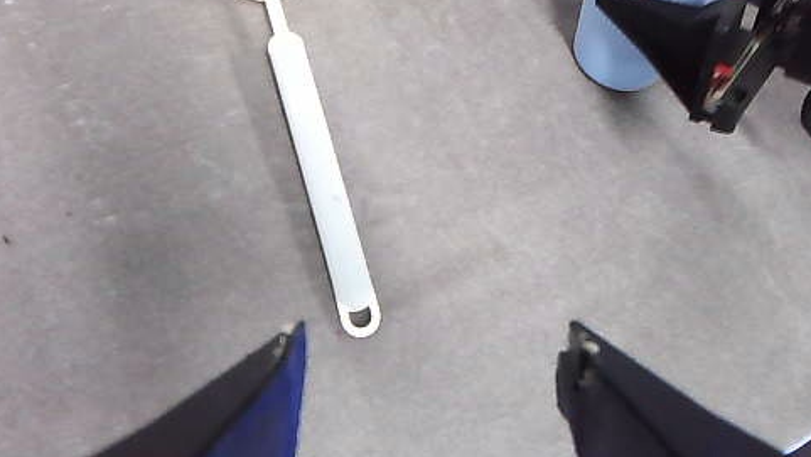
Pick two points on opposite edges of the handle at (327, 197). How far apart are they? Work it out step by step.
Physical size ~ 16.8 cm
Opposite edges: (281, 30), (365, 336)
Size in the image = sqrt((365 - 281)**2 + (336 - 30)**2) = 317 px
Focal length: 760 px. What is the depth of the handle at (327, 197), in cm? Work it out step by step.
Distance = focal length * physical size / size in the image = 760 * 16.8 / 317 = 40.3 cm
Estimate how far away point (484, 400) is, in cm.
37.2
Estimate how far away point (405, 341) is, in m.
0.376
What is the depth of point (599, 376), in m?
0.110
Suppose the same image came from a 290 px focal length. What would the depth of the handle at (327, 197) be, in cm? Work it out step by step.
Distance = focal length * physical size / size in the image = 290 * 16.8 / 317 = 15.4 cm
